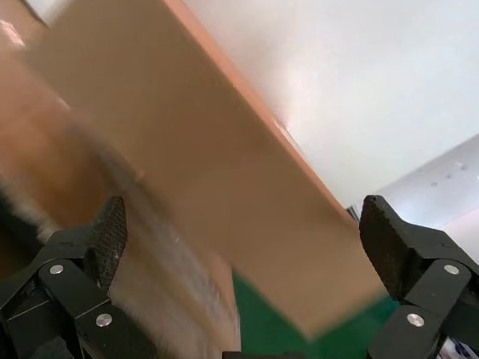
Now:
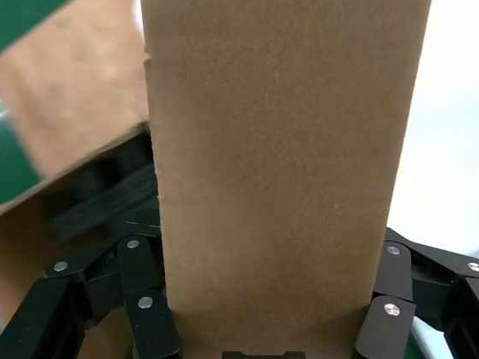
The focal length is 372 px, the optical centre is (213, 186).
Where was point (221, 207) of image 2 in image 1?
moved
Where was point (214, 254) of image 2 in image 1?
moved
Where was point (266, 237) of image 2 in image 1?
moved
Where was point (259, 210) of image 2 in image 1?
moved
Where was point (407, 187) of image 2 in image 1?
[377, 87]
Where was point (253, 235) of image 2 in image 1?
moved
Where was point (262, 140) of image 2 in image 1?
moved
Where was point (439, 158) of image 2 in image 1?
[430, 31]
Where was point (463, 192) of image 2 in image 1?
[459, 86]
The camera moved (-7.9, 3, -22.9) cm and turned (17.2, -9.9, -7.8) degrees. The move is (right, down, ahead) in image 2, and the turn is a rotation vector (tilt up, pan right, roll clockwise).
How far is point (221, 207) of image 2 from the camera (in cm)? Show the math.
In image 1: it moved, so can't triangulate
Depth by eye ≈ 8.8 cm
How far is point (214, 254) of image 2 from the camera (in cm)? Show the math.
In image 1: it moved, so can't triangulate
Depth by eye ≈ 9.3 cm
